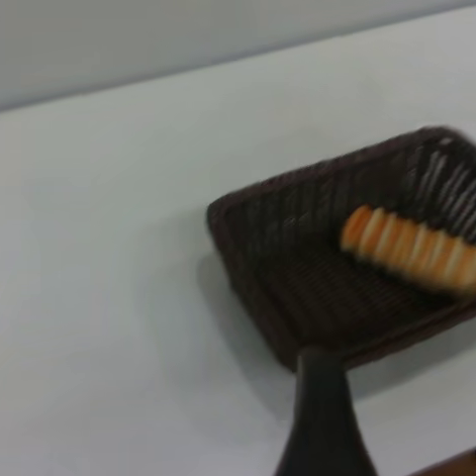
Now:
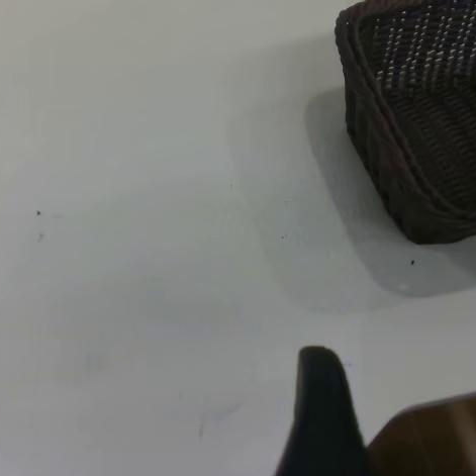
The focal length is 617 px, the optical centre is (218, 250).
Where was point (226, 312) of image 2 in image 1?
[148, 459]
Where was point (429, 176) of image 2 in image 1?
[298, 317]
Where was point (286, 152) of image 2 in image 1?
[184, 308]
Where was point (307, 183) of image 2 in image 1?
[204, 333]
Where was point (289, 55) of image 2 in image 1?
[178, 225]
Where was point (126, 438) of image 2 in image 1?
out of view
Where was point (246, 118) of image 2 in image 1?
[148, 283]
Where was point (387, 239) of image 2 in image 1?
[273, 373]
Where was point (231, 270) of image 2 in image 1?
[149, 419]
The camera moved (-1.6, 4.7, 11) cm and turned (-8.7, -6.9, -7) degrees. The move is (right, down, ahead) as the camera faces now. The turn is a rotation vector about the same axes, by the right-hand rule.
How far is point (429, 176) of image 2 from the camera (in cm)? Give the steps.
Match in image 1: (298, 317)
Lens distortion: small
Without the rotation = (298, 317) rotated by (8.7, 6.9, 7) degrees = (371, 238)
Disparity in y = 238 − 176 = 62 px
Pixels from centre = 238 − 250 = -12 px
Depth = (focal length × move down − pixels from centre × move ahead) ÷ disparity = (617 × 4.7 − (-12) × 11) ÷ 62 = (2899.9 − (-132)) ÷ 62 = 3031.9 ÷ 62 = 48.9 cm
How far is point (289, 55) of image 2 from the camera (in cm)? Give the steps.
Match in image 1: (178, 225)
Lens distortion: small
Without the rotation = (178, 225) rotated by (8.7, 6.9, 7) degrees = (262, 130)
Disparity in y = 130 − 55 = 75 px
Pixels from centre = 130 − 250 = -120 px
Depth = (focal length × move down − pixels from centre × move ahead) ÷ disparity = (617 × 4.7 − (-120) × 11) ÷ 75 = (2899.9 − (-1320)) ÷ 75 = 4219.9 ÷ 75 = 56.3 cm
